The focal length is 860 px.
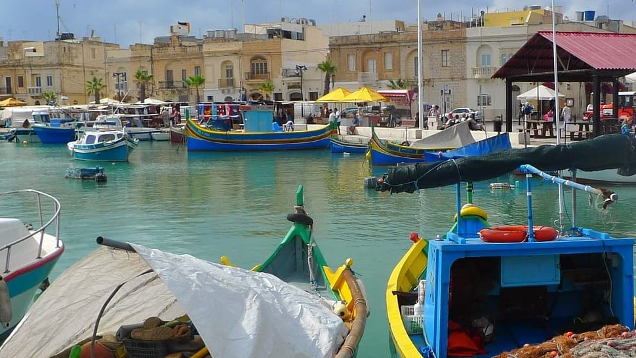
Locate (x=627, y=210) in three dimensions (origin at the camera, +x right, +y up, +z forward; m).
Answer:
(8.24, -0.81, 22.13)

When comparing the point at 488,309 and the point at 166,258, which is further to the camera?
the point at 488,309

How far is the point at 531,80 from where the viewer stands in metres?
33.2

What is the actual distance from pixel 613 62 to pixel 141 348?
24948 millimetres

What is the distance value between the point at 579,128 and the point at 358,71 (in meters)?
37.2

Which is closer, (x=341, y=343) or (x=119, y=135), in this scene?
(x=341, y=343)

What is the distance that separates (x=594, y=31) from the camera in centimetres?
5864

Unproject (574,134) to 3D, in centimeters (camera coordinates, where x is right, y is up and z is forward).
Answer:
(928, 162, 3039)

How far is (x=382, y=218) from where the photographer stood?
74.2 feet

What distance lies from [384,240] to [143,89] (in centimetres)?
6517

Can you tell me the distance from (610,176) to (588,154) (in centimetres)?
1827

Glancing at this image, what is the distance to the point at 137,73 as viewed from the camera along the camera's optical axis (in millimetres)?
78193

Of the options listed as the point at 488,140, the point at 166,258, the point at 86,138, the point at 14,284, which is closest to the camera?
the point at 166,258

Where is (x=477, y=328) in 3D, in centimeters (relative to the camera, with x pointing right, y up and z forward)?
(152, -142, 799)

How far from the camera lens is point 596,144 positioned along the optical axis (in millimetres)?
9269

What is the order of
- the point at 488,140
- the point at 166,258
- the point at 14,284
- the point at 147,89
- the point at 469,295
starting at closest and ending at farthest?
1. the point at 166,258
2. the point at 469,295
3. the point at 14,284
4. the point at 488,140
5. the point at 147,89

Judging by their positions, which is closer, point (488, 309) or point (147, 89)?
point (488, 309)

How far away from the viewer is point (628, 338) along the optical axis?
244 inches

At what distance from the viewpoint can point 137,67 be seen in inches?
3207

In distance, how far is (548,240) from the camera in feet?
25.1

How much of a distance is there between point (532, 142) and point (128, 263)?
84.3 feet

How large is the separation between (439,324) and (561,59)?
24.8 m

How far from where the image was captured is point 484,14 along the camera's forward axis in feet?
233
